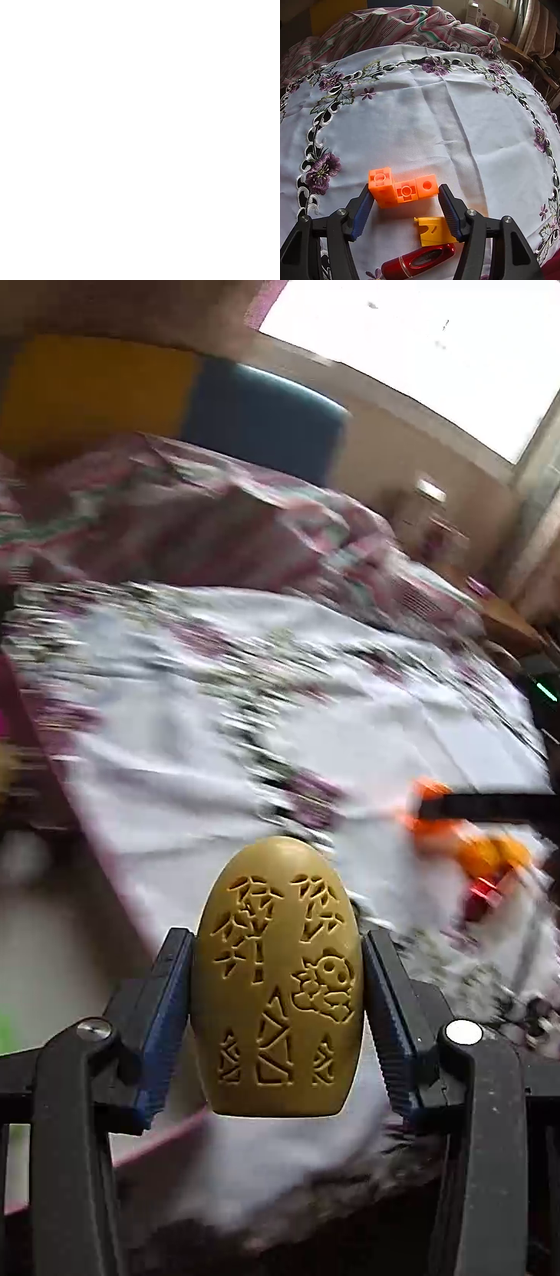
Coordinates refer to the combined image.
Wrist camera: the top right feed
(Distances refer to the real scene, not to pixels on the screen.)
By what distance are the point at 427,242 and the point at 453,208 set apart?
4.6 centimetres

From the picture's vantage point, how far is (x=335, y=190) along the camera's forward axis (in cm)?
12.2

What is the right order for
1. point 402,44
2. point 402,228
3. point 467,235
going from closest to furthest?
point 467,235
point 402,228
point 402,44

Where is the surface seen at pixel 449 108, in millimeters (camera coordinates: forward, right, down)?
(194, 46, -48)

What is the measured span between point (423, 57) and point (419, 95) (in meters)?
0.129

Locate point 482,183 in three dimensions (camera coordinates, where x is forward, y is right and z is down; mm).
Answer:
(141, 77, 50)

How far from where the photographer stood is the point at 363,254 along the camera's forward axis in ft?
0.291

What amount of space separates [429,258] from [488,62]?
46.3 centimetres

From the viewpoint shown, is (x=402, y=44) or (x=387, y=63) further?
(x=402, y=44)

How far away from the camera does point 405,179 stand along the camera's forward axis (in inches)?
5.45

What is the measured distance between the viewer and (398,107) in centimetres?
18.9

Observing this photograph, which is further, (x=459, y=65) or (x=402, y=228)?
(x=459, y=65)

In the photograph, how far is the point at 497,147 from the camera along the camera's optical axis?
0.558ft

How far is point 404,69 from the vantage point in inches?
9.45

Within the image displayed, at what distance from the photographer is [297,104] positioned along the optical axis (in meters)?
0.185

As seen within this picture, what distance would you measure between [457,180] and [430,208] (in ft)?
0.144

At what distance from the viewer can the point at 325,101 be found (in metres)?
0.190

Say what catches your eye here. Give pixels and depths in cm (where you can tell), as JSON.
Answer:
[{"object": "red cylinder", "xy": [420, 260], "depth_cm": 7.9}, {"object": "striped blanket", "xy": [387, 25]}, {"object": "white embroidered tablecloth", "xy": [420, 121], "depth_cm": 18.0}]
